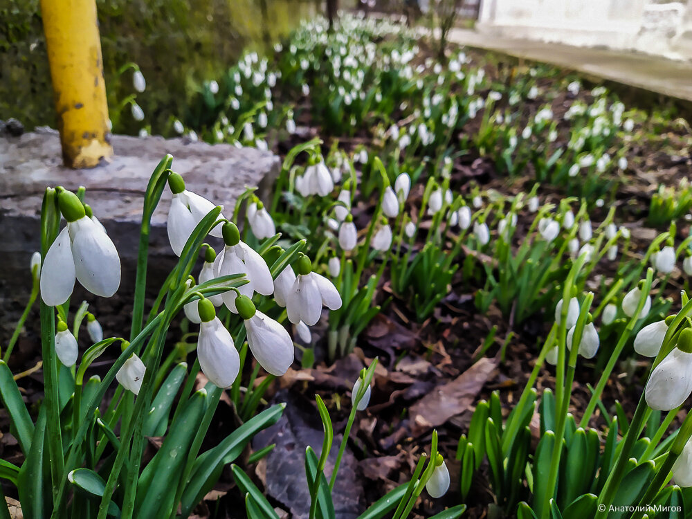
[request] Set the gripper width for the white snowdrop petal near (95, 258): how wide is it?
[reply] Roughly 1.2cm.
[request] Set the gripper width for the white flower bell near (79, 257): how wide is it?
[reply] Roughly 1.9cm.
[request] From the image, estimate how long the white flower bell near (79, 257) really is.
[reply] close to 2.7cm
